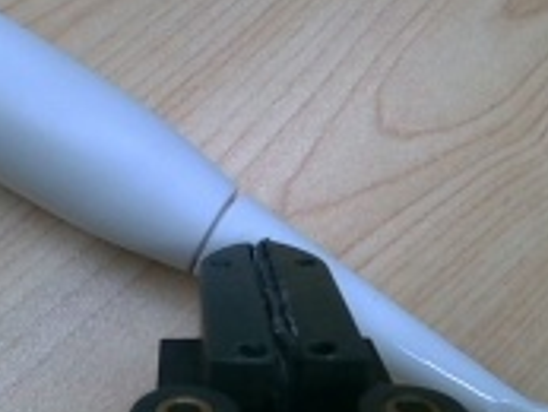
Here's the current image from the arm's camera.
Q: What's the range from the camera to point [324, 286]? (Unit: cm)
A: 9.0
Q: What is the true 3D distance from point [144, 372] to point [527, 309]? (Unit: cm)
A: 7.2
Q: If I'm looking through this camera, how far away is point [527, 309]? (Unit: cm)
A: 13.4
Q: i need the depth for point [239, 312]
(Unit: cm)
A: 8.4
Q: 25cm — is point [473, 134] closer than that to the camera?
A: yes
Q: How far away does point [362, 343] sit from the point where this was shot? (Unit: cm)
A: 7.9
